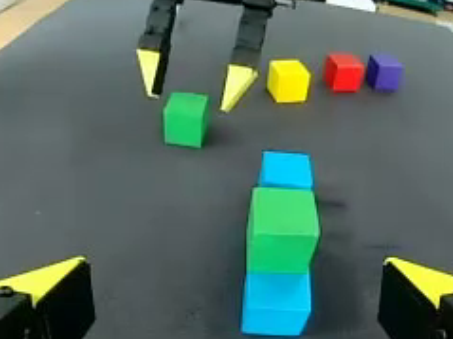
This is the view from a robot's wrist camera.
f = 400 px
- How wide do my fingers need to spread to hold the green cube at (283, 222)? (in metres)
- 0.031 m
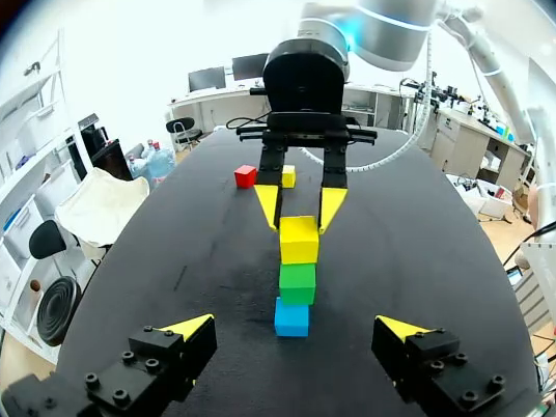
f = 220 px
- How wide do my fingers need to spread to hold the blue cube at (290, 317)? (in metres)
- 0.030 m
